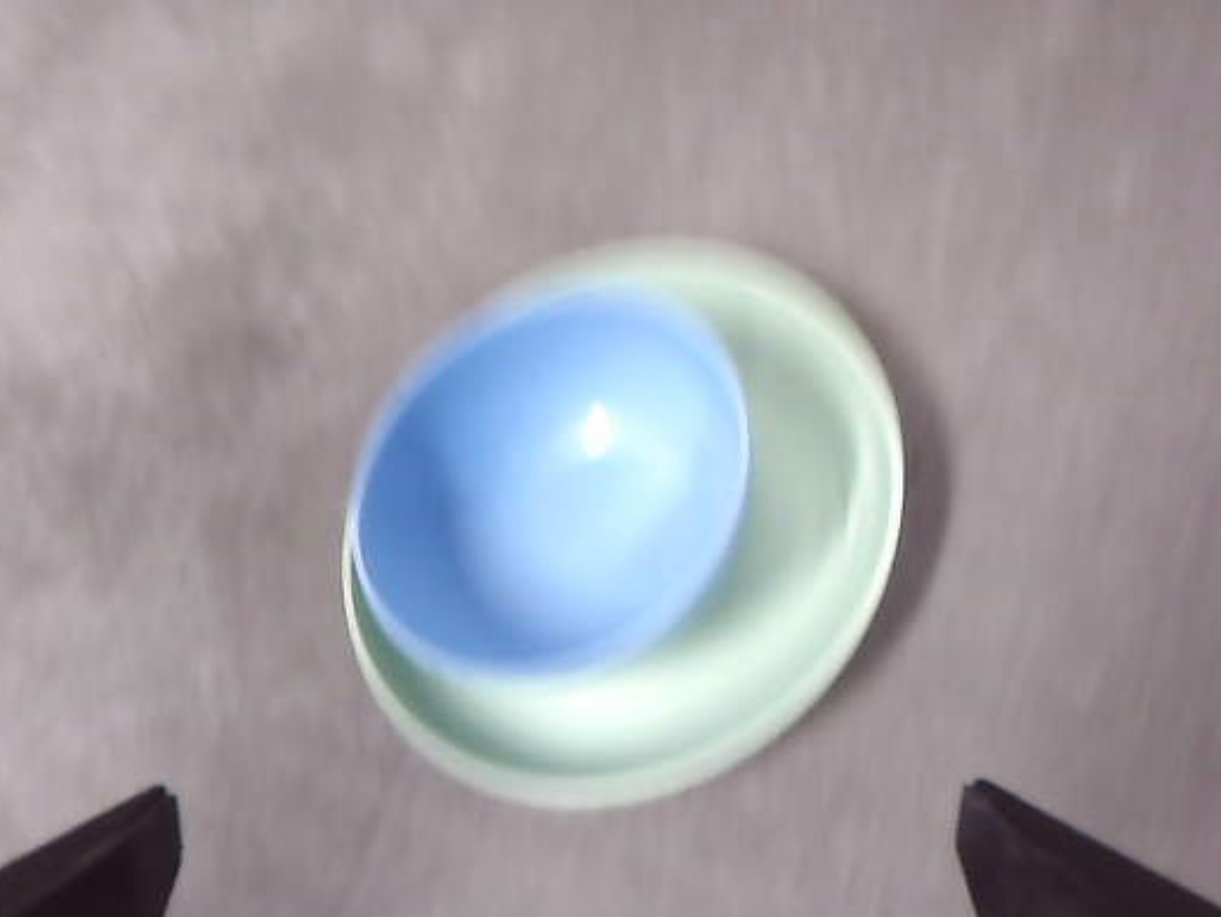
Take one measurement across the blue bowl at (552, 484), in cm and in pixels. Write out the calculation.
Physical size ≈ 12.8 cm
Opposite edges: (550, 295), (550, 673)
Size in pixels = 673 - 295 = 378 px
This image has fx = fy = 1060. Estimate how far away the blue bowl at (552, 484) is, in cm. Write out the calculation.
Distance from the camera = focal length × physical size / size in pixels = 1060 × 12.8 / 378 = 35.9 cm
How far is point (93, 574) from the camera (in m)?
0.476
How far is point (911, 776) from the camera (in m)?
0.312
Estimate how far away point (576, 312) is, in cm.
35.9
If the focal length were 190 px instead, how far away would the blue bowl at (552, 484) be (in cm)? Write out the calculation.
Distance from the camera = focal length × physical size / size in pixels = 190 × 12.8 / 378 = 6.4 cm
